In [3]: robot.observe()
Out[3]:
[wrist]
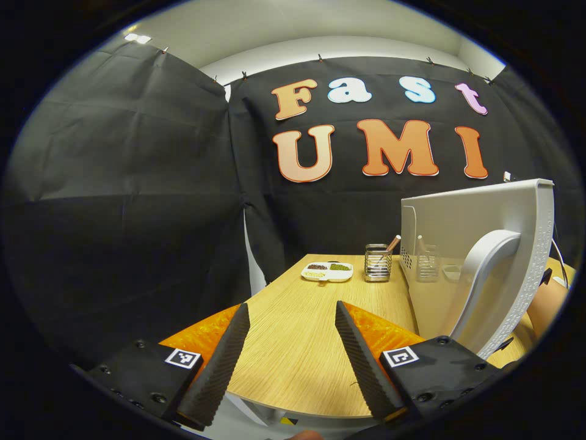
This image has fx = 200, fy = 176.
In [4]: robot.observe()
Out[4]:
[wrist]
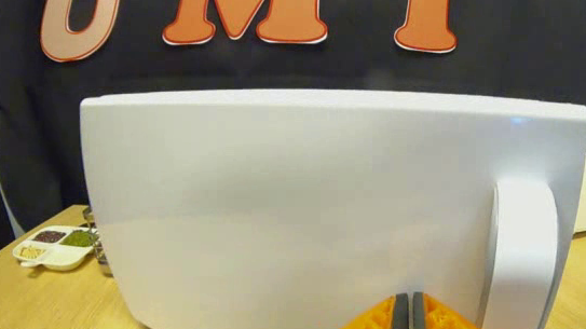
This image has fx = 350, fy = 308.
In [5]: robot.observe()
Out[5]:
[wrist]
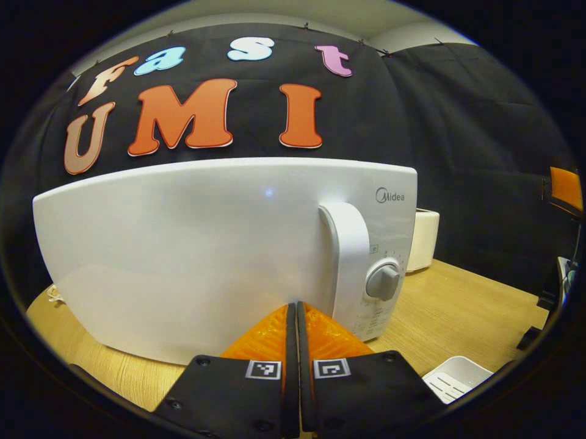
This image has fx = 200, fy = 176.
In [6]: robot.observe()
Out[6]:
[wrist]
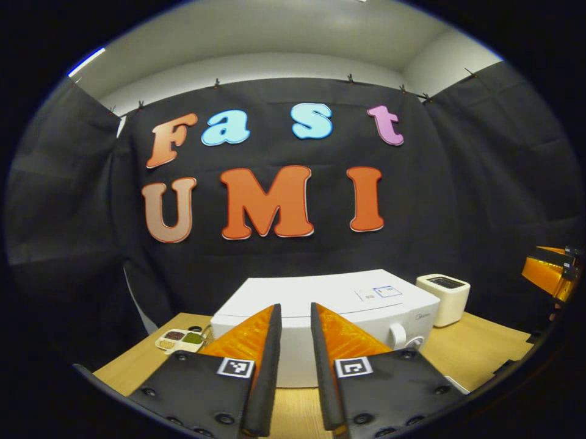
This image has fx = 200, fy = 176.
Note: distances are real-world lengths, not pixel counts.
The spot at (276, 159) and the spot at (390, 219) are 56.4 cm apart.
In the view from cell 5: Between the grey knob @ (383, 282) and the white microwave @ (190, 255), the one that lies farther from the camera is the grey knob.
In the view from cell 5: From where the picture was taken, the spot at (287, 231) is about 13.2 cm away.
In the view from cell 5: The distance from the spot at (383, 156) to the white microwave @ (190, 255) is 81.6 cm.
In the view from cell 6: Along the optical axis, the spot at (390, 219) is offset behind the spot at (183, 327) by 18.8 cm.
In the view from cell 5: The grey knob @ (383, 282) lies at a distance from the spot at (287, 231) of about 10.5 cm.
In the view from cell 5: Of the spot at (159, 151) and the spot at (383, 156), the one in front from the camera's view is the spot at (159, 151).
